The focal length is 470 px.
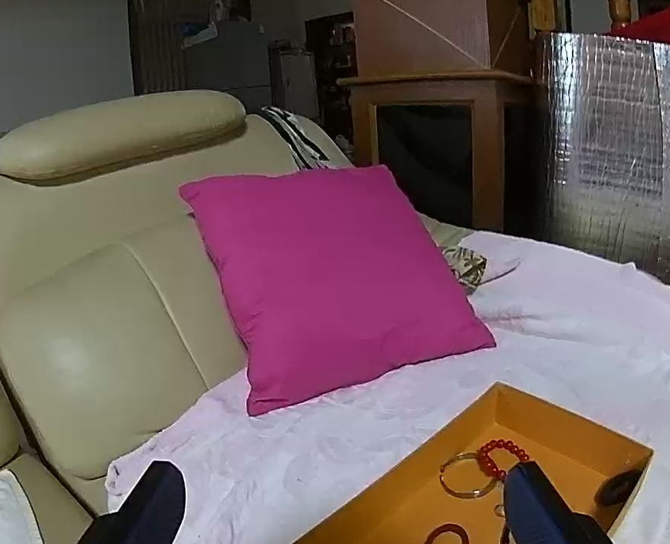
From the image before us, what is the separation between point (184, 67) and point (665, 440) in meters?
4.935

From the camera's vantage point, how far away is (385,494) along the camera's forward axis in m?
0.403

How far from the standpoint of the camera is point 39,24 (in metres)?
3.087

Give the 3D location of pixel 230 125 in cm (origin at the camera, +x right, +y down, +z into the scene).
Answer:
(-21.4, -30.8, 92.9)

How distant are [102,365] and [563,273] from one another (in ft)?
2.584

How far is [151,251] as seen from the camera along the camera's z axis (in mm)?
683

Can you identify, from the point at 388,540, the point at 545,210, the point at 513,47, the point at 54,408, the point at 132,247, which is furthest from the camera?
the point at 545,210

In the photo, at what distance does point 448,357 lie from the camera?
2.295 feet

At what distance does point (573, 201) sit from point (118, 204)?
1097 mm

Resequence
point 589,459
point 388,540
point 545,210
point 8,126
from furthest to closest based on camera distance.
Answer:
point 8,126, point 545,210, point 589,459, point 388,540

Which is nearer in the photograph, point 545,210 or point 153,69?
point 545,210

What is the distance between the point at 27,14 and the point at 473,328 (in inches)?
170.88

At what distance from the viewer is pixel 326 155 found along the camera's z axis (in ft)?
3.715

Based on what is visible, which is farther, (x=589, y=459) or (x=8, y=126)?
(x=8, y=126)

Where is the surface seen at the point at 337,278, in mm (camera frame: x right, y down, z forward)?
(4, 9, 662)

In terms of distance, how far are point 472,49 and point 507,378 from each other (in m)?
0.787

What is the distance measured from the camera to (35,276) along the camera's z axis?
0.620 m

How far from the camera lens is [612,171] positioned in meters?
1.061

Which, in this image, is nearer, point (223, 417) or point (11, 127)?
point (223, 417)

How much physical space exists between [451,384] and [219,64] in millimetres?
4334

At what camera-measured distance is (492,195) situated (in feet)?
3.618

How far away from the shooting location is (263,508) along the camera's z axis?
44.9cm

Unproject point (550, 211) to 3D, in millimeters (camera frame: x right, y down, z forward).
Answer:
(595, -183, 1216)
